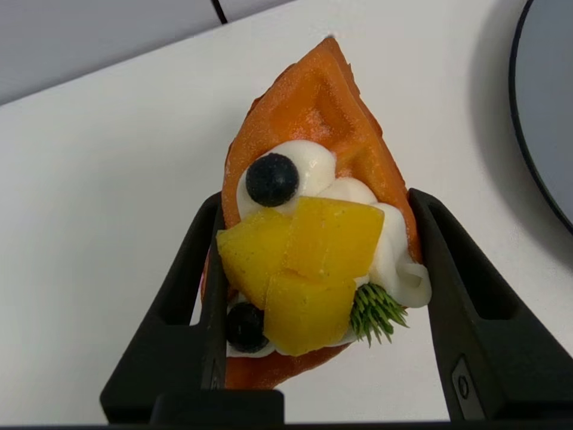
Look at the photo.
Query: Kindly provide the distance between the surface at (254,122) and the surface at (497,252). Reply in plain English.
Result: It comes to 15.0 cm.
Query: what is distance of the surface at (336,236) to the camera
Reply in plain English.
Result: The camera is 9.3 cm from the surface at (336,236).
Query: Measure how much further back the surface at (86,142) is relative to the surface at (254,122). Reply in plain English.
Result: It's 13.0 cm deeper.
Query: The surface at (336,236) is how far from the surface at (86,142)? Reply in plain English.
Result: About 21.2 cm, straight-line.
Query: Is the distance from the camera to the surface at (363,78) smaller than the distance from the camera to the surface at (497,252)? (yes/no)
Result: no
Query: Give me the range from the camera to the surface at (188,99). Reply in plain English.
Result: Around 24.2 cm.
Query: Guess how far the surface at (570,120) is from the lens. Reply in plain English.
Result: I'd estimate 19.3 cm.
